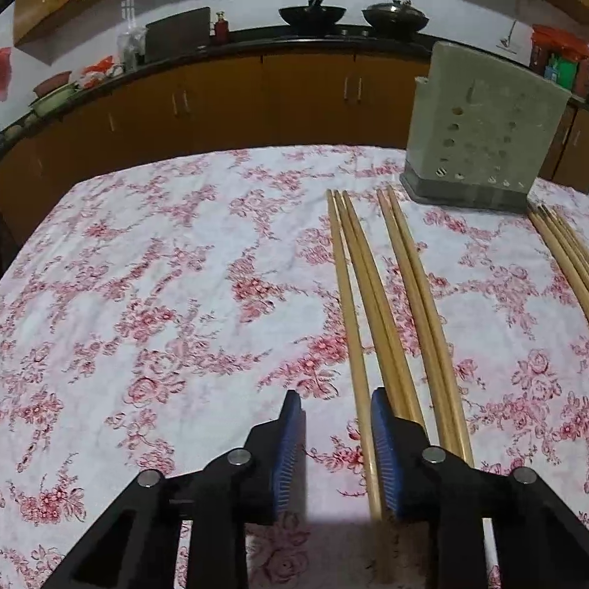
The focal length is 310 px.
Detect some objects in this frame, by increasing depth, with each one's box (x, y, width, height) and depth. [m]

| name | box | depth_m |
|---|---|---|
| wooden chopstick | [377, 190, 82, 264] | 0.143 |
| wooden chopstick | [327, 191, 65, 392] | 0.147 |
| wooden chopstick | [336, 191, 89, 237] | 0.186 |
| green container | [401, 42, 170, 171] | 0.188 |

